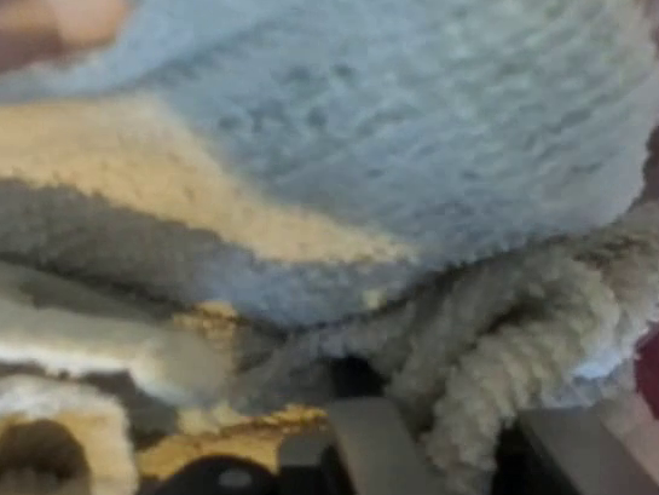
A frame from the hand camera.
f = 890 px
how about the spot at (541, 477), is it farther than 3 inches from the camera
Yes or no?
yes
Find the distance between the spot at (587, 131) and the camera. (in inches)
4.3
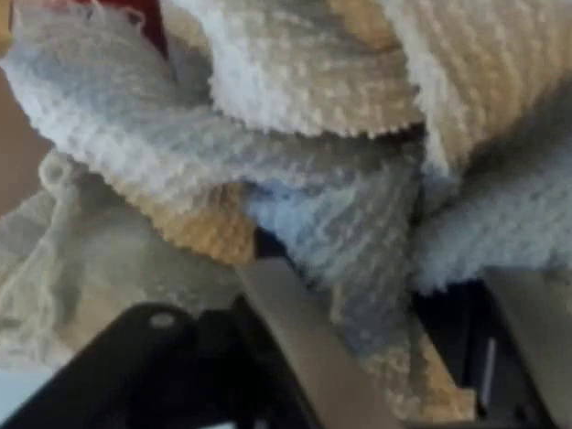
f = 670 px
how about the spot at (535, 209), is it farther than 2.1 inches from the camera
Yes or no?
yes
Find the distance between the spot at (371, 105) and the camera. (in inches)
4.7
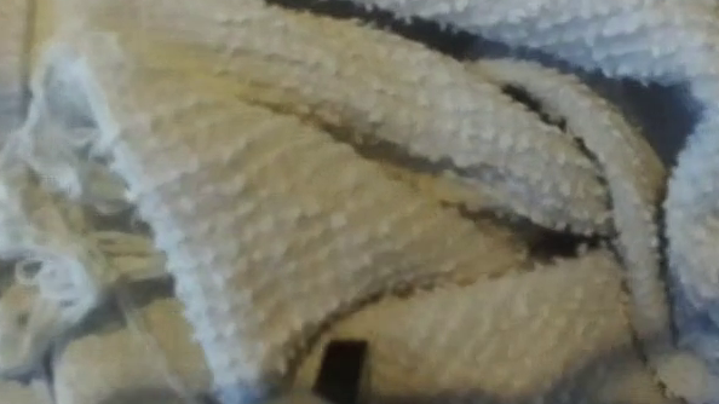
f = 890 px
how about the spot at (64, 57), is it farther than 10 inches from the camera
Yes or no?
no
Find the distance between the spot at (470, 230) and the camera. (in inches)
6.5
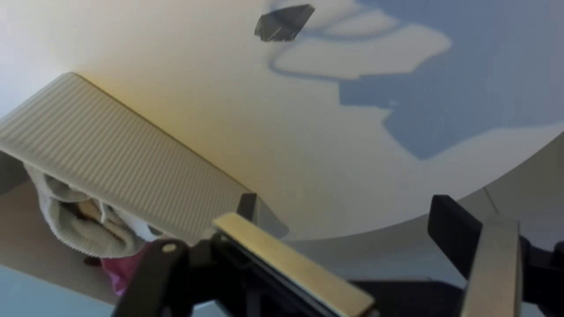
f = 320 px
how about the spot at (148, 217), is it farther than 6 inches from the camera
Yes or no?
yes
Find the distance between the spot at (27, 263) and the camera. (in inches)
20.2
